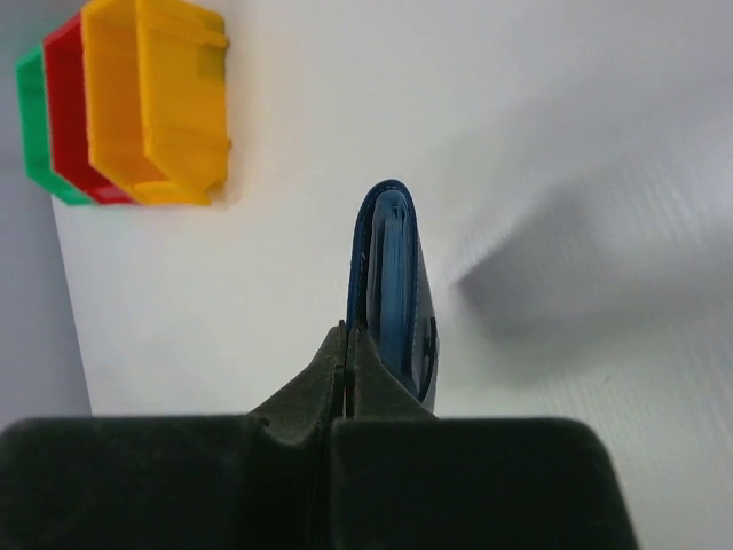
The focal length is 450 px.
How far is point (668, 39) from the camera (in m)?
0.20
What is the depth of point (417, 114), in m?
0.28
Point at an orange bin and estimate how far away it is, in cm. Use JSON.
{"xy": [154, 52], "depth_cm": 35.2}
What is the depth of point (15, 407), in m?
0.72
